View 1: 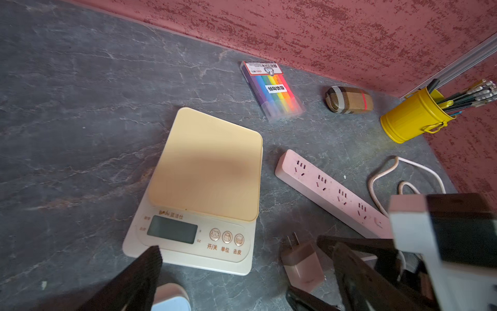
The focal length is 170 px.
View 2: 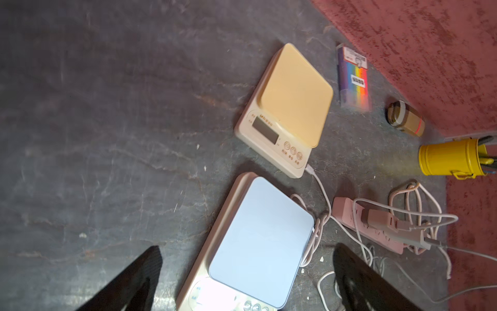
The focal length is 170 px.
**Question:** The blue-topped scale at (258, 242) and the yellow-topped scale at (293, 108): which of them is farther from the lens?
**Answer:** the yellow-topped scale

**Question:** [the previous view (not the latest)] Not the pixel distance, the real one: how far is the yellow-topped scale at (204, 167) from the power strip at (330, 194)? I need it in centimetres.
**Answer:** 20.4 cm

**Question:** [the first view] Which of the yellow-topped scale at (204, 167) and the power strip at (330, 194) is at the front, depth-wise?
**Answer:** the yellow-topped scale

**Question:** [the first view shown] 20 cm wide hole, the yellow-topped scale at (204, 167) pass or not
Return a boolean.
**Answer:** true

